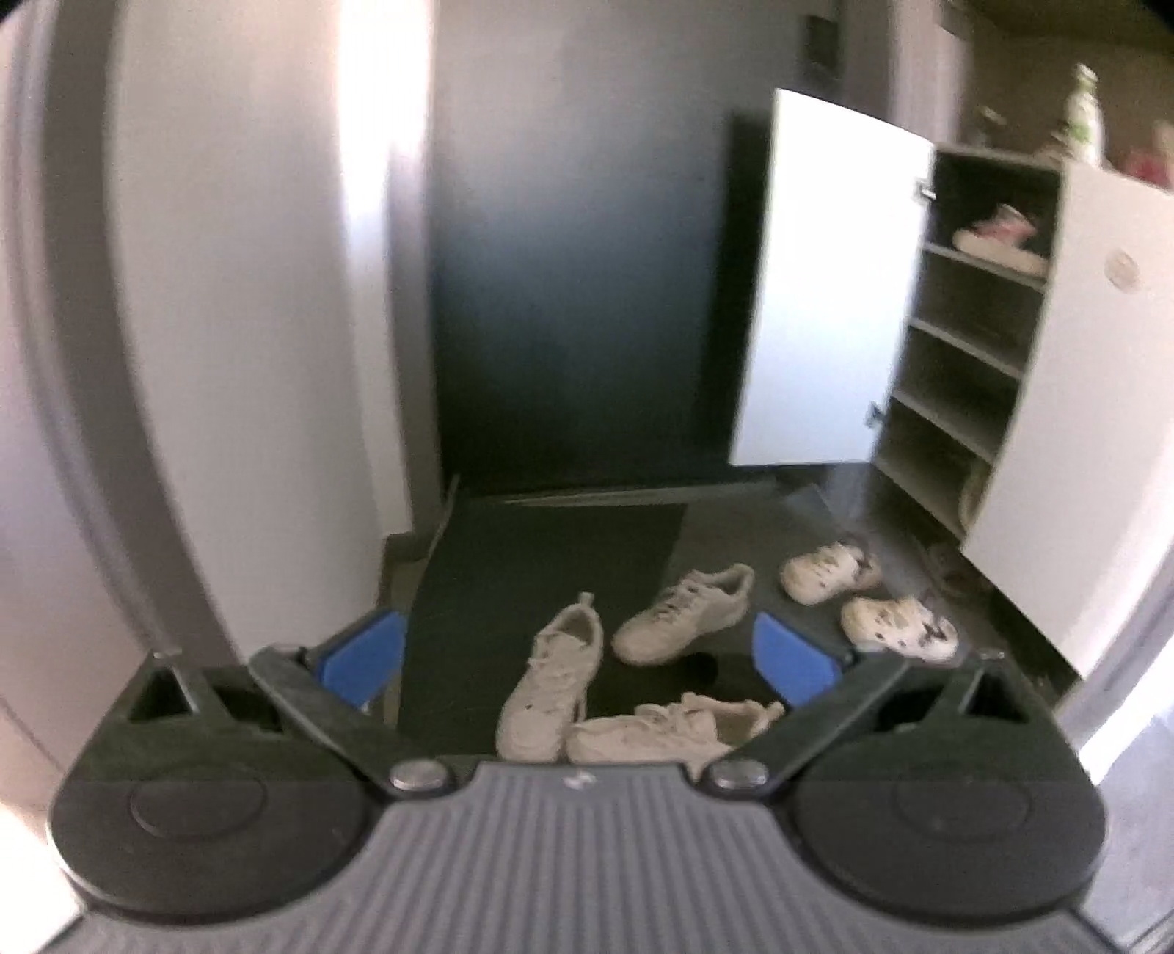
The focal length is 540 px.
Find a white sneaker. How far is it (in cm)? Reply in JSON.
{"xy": [544, 704], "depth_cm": 70.9}
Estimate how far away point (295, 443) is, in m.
0.516
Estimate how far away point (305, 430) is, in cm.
55.5
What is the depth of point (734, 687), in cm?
75.2
